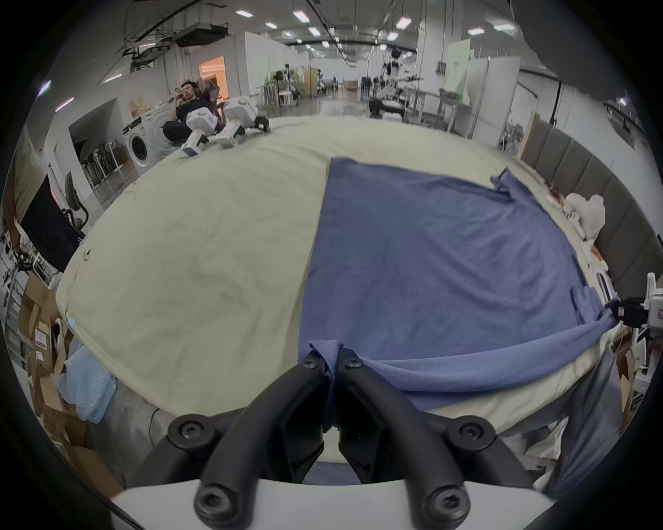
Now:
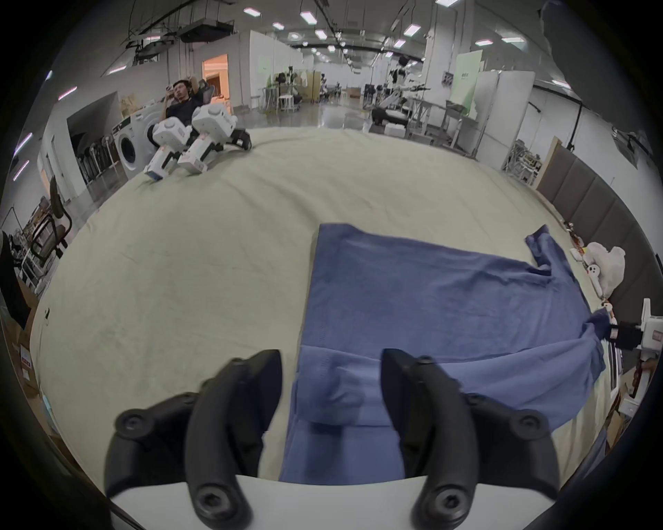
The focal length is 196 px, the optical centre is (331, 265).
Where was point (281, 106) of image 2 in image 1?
[281, 102]
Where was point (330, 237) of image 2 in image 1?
[342, 167]
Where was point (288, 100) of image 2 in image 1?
[287, 96]
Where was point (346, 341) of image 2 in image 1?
[357, 204]
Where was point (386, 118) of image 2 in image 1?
[383, 108]
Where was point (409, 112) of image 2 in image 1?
[406, 102]
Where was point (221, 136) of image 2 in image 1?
[247, 121]
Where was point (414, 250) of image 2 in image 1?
[397, 174]
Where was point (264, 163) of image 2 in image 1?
[286, 138]
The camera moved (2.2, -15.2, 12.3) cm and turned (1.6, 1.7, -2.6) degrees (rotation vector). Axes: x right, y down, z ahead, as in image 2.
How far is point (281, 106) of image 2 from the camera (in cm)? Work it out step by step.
Match in image 1: (281, 102)
Lens distortion: too large to triangulate
Depth ≈ 379.8 cm
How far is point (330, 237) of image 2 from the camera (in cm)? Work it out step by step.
Match in image 1: (342, 167)
Lens distortion: too large to triangulate
Depth ≈ 24.9 cm
